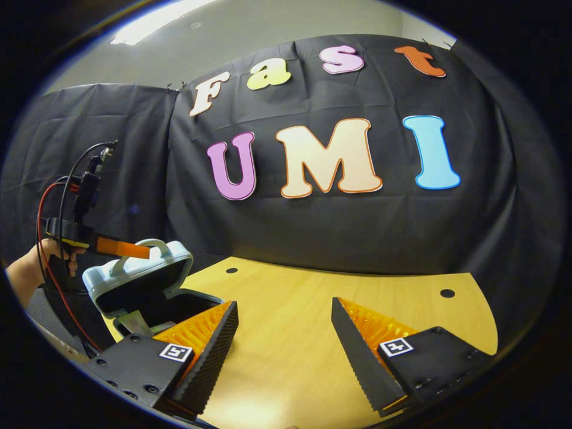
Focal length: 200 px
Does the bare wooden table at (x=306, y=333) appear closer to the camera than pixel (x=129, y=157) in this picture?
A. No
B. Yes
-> B.
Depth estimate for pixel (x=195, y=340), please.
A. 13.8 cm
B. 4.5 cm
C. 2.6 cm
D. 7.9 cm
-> D.
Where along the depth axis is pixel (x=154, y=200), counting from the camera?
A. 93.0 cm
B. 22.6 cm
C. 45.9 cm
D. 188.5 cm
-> A.
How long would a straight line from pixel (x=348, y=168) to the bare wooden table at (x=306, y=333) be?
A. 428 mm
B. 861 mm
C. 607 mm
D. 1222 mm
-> C.
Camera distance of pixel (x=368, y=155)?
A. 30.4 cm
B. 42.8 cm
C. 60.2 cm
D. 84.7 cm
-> C.
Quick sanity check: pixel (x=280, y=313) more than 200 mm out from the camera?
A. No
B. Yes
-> B.
